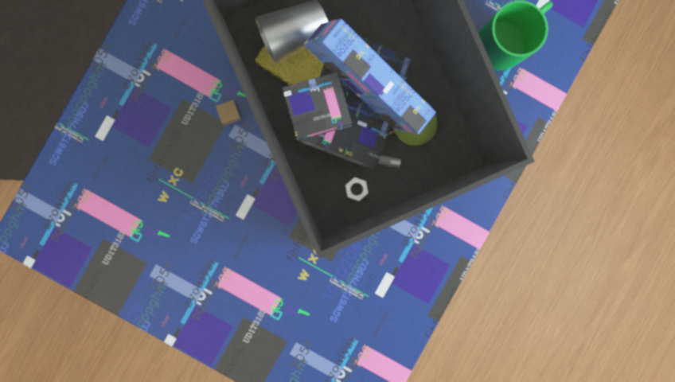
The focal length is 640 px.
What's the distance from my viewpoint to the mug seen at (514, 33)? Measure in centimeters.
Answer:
About 102.8 cm.
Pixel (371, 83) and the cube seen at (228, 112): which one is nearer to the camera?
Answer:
Pixel (371, 83).
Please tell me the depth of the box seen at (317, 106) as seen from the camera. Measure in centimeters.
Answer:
About 88.4 cm.
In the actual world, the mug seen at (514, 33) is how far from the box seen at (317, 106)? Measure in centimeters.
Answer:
About 36.9 cm.
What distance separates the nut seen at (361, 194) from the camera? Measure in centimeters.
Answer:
About 100.6 cm.
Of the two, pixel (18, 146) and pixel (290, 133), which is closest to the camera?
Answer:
Pixel (290, 133).
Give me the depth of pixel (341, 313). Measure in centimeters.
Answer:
About 102.5 cm.
